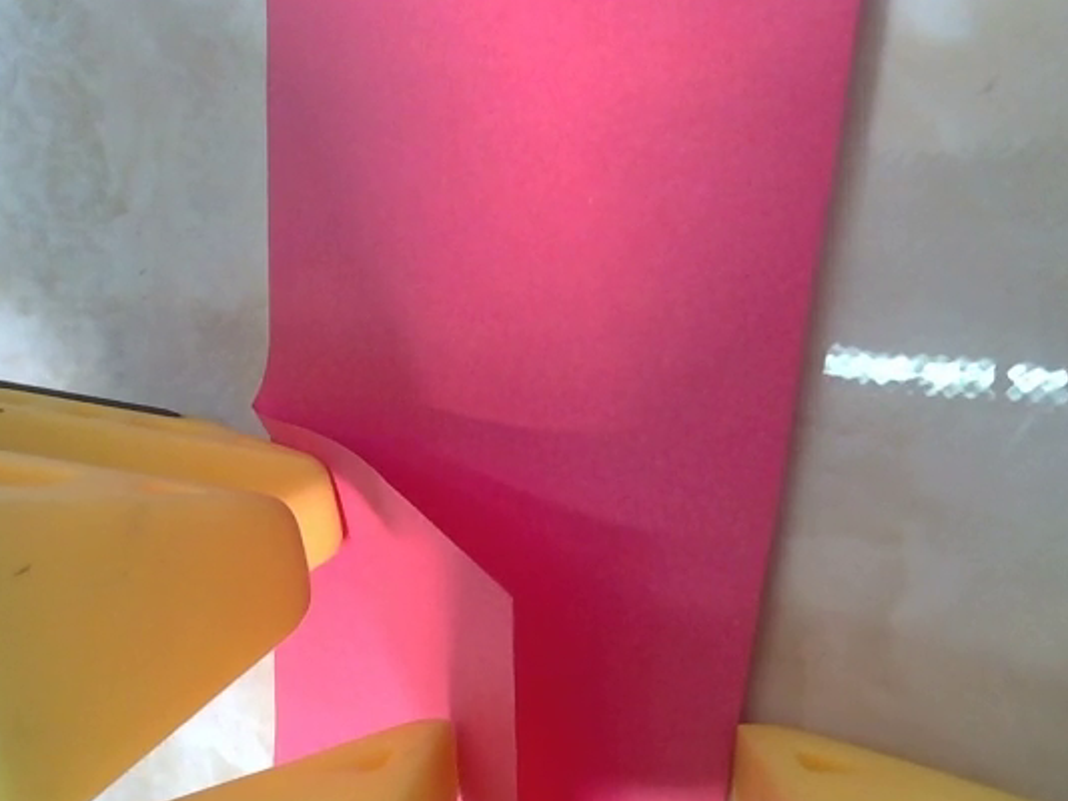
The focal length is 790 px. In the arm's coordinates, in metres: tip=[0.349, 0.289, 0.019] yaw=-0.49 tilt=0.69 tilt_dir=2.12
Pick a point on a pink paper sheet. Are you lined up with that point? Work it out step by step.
Pink paper sheet: at (548, 179)
Spot straight below the gripper: (618, 741)
Offset right in the image ≈ -0.008 m
Offset up in the image ≈ 0.067 m
Image right, in the arm's axes = (cos(yaw), sin(yaw)) = (cos(-0.49), sin(-0.49)) = (0.882, -0.471)
Image up, in the arm's axes = (-sin(yaw), cos(yaw)) = (0.471, 0.882)
Move = offset right × image right + offset up × image up = -0.008 × (0.882, -0.471) + 0.067 × (0.471, 0.882) = (0.025, 0.063) m
Goal = tip + move = (0.349, 0.289) + (0.025, 0.063) = (0.374, 0.352) m
Length of the move = √(0.025² + 0.063²) = 0.068 m
Lined up (within 0.02 m)? 0.068 ≥ 0.02, so no
